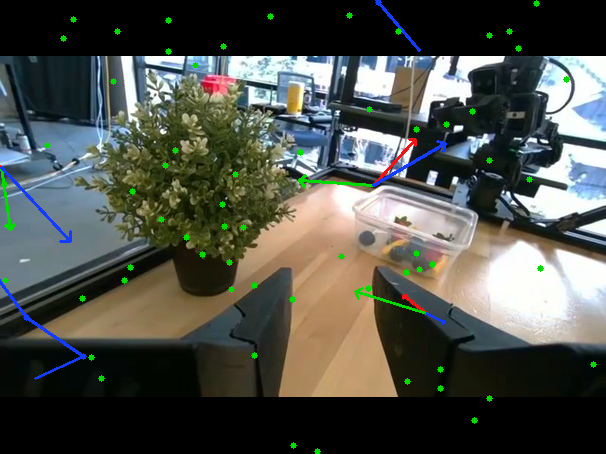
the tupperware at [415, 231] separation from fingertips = 33.9 cm
